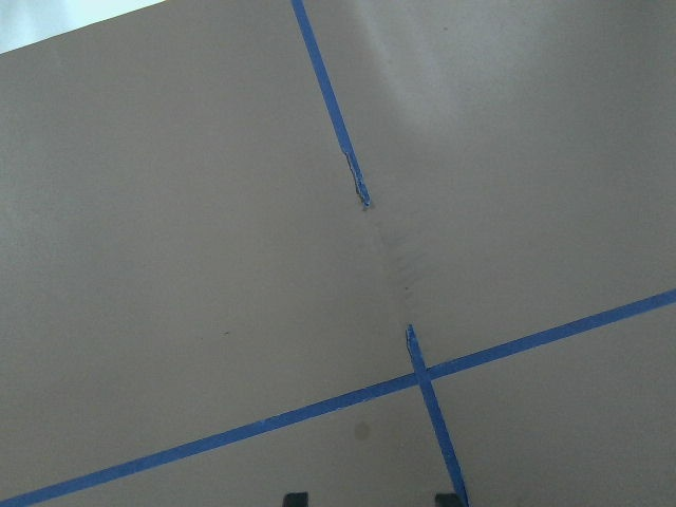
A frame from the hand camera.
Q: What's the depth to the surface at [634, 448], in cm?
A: 37.1 centimeters
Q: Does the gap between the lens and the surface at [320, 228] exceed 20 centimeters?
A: Yes
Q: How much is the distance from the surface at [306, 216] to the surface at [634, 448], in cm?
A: 31.4 centimeters
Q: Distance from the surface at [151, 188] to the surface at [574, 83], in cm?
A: 38.3 centimeters
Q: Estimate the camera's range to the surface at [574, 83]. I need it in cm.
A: 43.0 centimeters
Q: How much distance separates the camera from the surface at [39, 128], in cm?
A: 45.3 centimeters
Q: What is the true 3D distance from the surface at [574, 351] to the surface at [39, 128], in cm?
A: 50.5 centimeters
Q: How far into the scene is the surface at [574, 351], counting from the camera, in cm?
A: 38.7 centimeters
